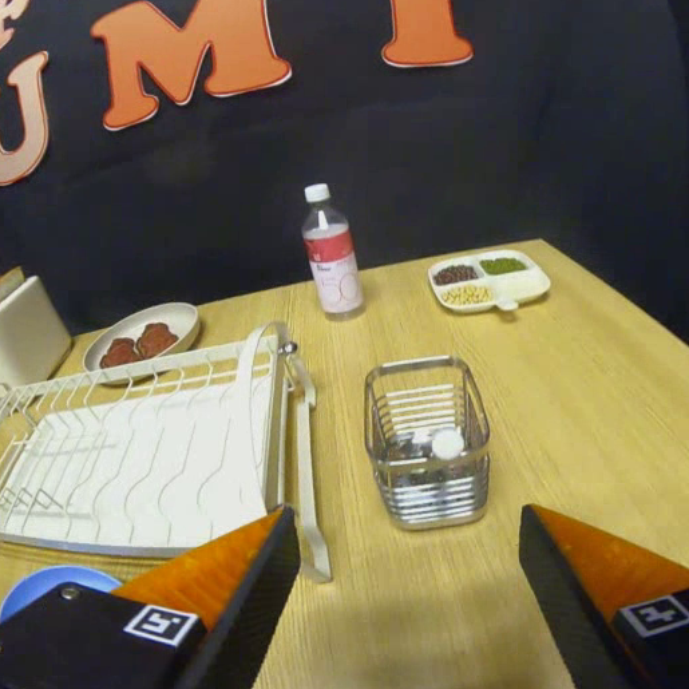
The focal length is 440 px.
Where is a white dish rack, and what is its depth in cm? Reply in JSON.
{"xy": [122, 456], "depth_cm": 34.4}
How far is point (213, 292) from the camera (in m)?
0.728
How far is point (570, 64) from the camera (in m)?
0.552
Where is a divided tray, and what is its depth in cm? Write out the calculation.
Position in the image: (488, 280)
Endpoints: (431, 288), (548, 275)
Apparent size = √((548 - 431)² + (288 - 275)²) = 118 px
Actual size ≈ 14.8 cm
Distance from the camera = focal length × actual size / apparent size = 440 × 14.8 / 118 = 55.2 cm
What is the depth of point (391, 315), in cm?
53.8
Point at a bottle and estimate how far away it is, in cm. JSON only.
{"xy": [332, 253], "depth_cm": 48.9}
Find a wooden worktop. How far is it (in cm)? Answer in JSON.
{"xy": [670, 443], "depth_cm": 28.3}
